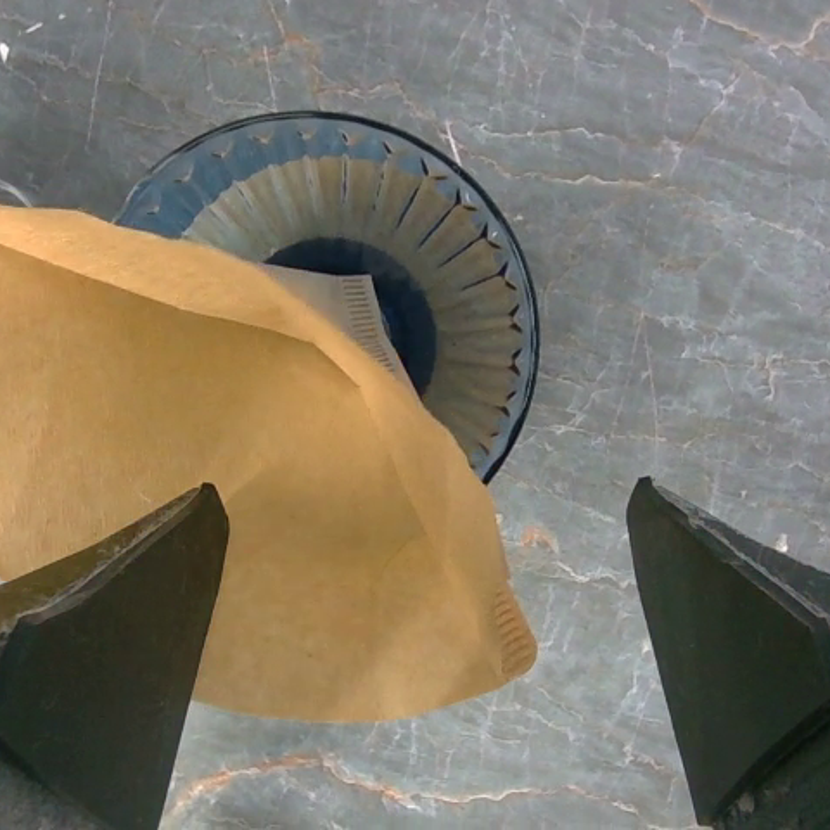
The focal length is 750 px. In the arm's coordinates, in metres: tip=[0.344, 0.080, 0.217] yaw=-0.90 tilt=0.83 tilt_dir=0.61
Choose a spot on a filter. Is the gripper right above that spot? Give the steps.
Filter: pixel (312, 191)
Spot straight below the gripper: (425, 501)
Gap right in the image ≈ -0.025 m
Gap up in the image ≈ 0.067 m
Image right, in the arm's axes = (cos(yaw), sin(yaw)) = (cos(-0.90), sin(-0.90)) = (0.622, -0.783)
Image up, in the arm's axes = (-sin(yaw), cos(yaw)) = (0.783, 0.622)
Move = gap right × image right + gap up × image up = -0.025 × (0.622, -0.783) + 0.067 × (0.783, 0.622) = (0.037, 0.061) m
New position = tip + move = (0.344, 0.080) + (0.037, 0.061) = (0.381, 0.141) m
Length of the move = √(0.037² + 0.061²) = 0.071 m
Lined up (within 0.02 m)? 0.071 ≥ 0.02, so no
